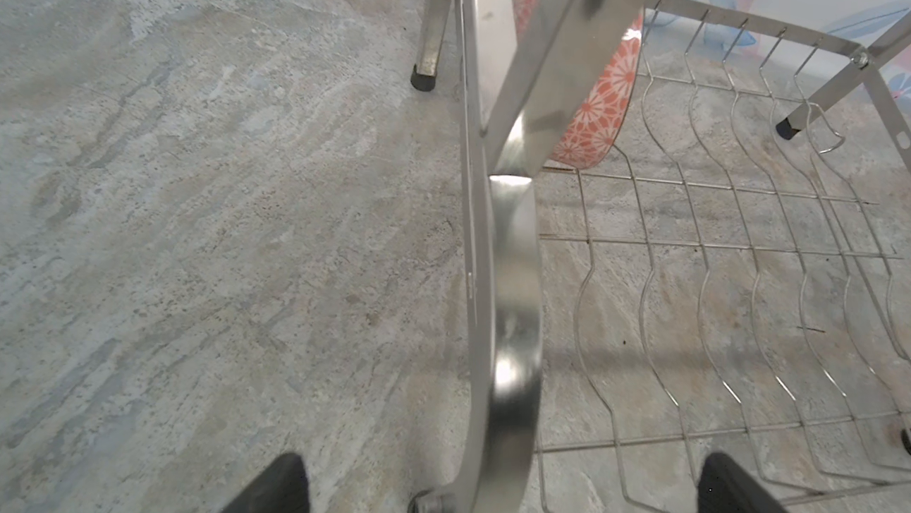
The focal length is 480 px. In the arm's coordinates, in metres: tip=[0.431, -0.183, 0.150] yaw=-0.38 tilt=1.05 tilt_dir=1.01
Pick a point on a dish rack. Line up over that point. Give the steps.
Dish rack: at (700, 269)
Where the gripper would land: (495, 482)
Gap right in the picture ≈ 0.176 m
Gap up in the picture ≈ 0.124 m
Picture right, in the arm's axes = (cos(yaw), sin(yaw)) = (cos(-0.38), sin(-0.38)) = (0.929, -0.371)
Picture up, in the arm's axes = (-sin(yaw), cos(yaw)) = (0.371, 0.929)
Move = gap right × picture right + gap up × picture up = 0.176 × (0.929, -0.371) + 0.124 × (0.371, 0.929) = (0.210, 0.050) m
Goal = tip + move = (0.431, -0.183) + (0.210, 0.050) = (0.641, -0.133) m
Distance to move = √(0.210² + 0.050²) = 0.216 m
Lined up to begin with (within 0.02 m)? 0.216 ≥ 0.02, so no
